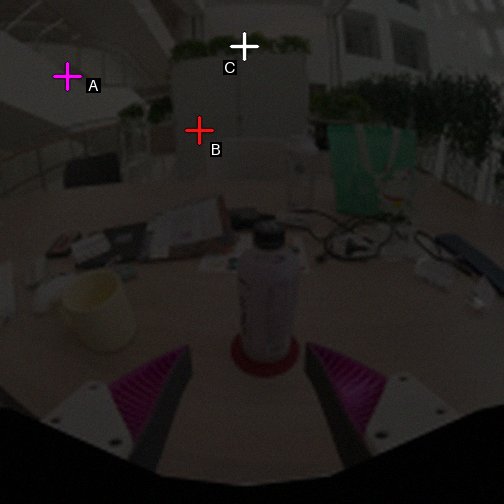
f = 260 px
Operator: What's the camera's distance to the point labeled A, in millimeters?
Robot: 2561
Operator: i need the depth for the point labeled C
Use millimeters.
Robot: 2308
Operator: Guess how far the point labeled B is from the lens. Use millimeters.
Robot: 2790
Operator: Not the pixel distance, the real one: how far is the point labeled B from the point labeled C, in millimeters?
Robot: 1178
